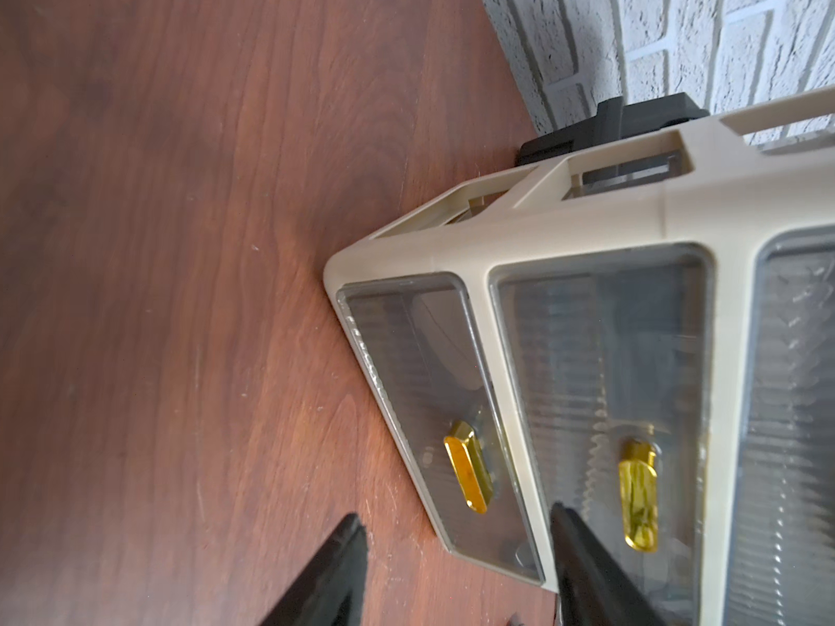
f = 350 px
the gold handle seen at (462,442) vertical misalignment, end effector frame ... 3.1 cm down
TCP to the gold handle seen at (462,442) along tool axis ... 5.8 cm
